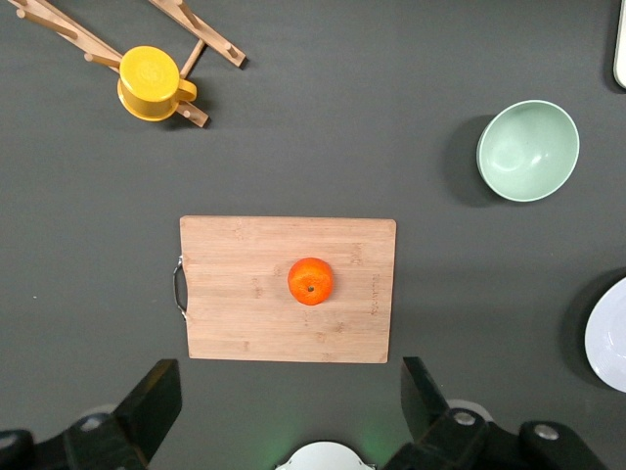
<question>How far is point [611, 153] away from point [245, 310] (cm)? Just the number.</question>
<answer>60.9</answer>
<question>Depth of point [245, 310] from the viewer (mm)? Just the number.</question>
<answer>611</answer>
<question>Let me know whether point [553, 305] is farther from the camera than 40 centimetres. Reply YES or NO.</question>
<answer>YES</answer>
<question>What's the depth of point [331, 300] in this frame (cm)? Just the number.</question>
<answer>60.4</answer>
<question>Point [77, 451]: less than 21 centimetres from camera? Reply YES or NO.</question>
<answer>YES</answer>
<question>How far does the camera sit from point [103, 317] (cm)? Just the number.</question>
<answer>62.8</answer>
